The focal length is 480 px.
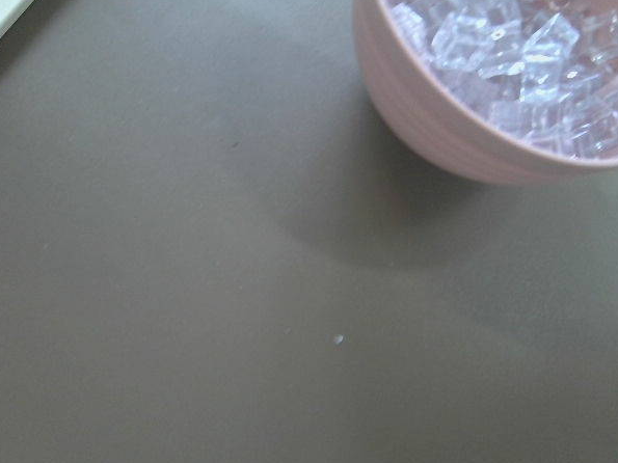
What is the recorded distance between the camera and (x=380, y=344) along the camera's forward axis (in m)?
0.260

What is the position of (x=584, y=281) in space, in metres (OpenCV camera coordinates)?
(0.173, 0.032, 0.303)

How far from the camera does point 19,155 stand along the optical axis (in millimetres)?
229

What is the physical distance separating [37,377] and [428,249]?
0.678 feet

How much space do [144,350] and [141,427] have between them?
34mm

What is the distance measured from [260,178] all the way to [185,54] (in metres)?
0.078

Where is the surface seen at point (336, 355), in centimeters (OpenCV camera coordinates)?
(1.4, 6.5, 25.2)

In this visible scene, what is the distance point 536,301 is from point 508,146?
0.439 ft

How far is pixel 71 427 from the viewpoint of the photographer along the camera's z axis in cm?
21.2

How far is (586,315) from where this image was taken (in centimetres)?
29.8

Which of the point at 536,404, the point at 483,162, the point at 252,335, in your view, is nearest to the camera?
the point at 483,162

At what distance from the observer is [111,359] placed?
222mm

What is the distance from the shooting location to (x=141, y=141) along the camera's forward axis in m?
0.246

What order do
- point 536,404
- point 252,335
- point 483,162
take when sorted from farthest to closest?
1. point 536,404
2. point 252,335
3. point 483,162

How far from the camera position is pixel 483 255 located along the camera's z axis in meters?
0.287

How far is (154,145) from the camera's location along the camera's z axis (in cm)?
24.8

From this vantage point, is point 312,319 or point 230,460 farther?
point 312,319

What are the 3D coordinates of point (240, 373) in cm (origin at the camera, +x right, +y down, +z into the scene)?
(-3.4, 7.0, 23.7)

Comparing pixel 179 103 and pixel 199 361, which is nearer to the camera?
pixel 199 361

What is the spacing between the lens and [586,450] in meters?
0.280

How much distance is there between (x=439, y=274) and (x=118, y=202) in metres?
0.177

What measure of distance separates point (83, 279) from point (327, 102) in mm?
161

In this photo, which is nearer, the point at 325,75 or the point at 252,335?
the point at 252,335
